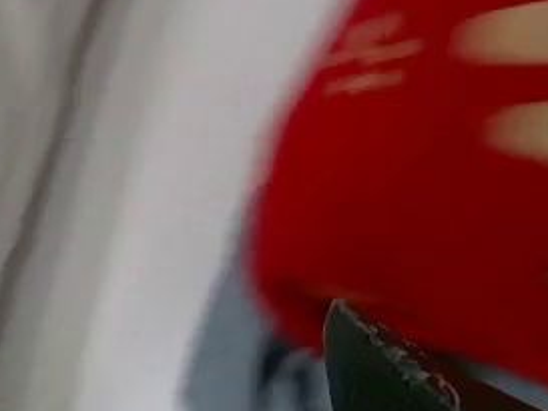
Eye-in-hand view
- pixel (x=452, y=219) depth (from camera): 23.8 cm
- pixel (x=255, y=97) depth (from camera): 49.1 cm
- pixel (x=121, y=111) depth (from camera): 53.2 cm
